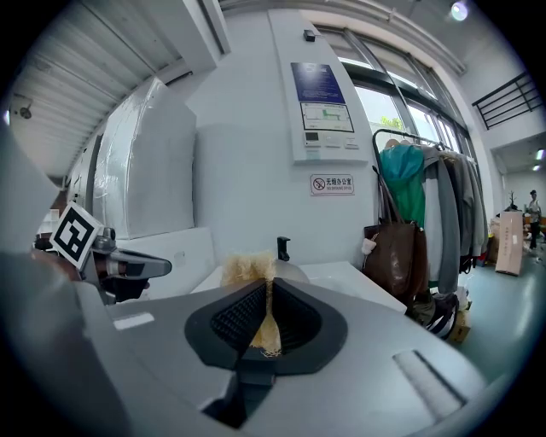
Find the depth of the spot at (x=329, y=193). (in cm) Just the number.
65

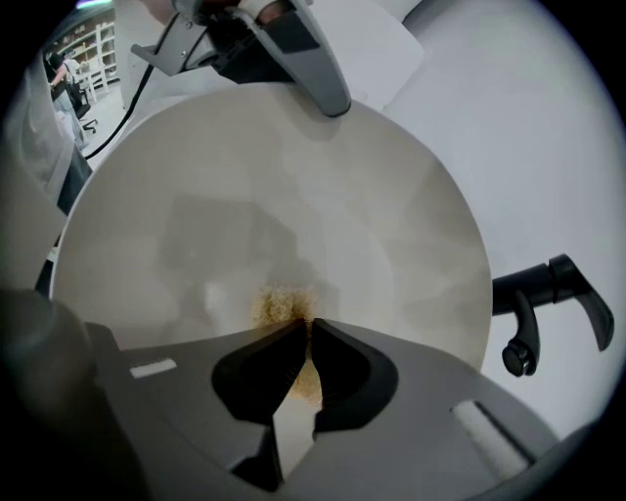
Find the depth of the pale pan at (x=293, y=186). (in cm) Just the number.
11

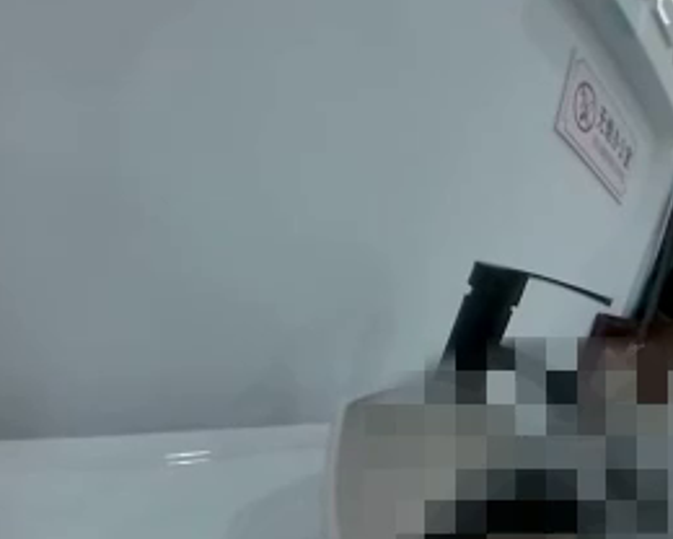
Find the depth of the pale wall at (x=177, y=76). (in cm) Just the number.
24

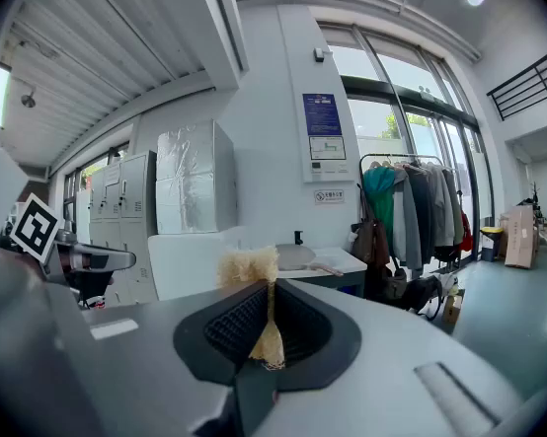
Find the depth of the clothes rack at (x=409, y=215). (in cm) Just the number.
82

